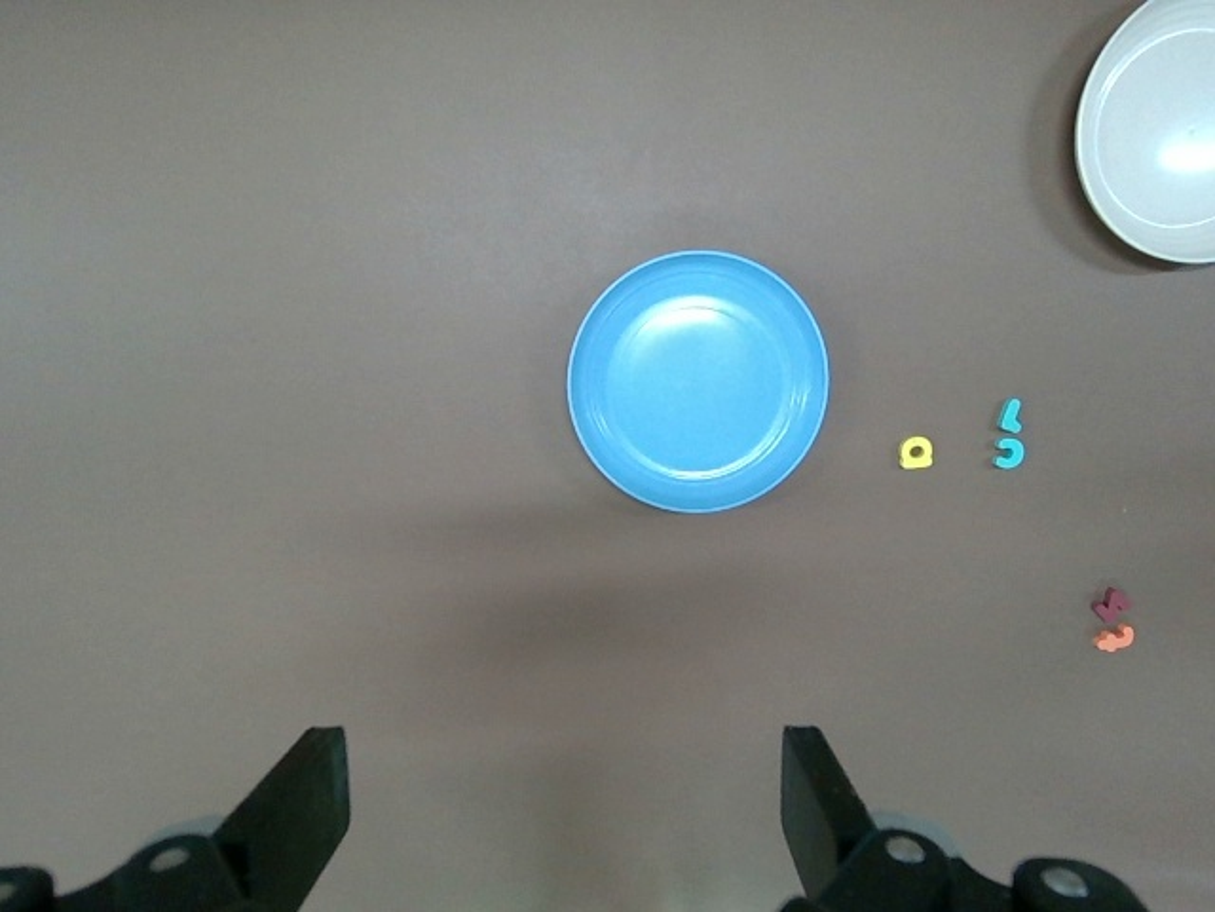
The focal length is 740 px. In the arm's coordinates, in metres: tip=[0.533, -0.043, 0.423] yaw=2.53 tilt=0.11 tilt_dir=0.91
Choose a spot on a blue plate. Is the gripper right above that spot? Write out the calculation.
Blue plate: at (699, 379)
Where the gripper would land: (602, 438)
Gap right in the picture ~ 0.076 m
Gap up in the picture ~ 0.042 m
Picture right, in the arm's axes = (cos(yaw), sin(yaw)) = (cos(2.53), sin(2.53)) = (-0.819, 0.574)
Picture up, in the arm's axes = (-sin(yaw), cos(yaw)) = (-0.574, -0.819)
Move = gap right * picture right + gap up * picture up = 0.076 * (-0.819, 0.574) + 0.042 * (-0.574, -0.819) = (-0.086, 0.009) m
Target = tip + move = (0.533, -0.043) + (-0.086, 0.009) = (0.447, -0.034) m
Length of the move = sqrt((-0.086)**2 + 0.009**2) = 0.086 m
Lined up (within 0.02 m)? 0.086 >= 0.02, so no
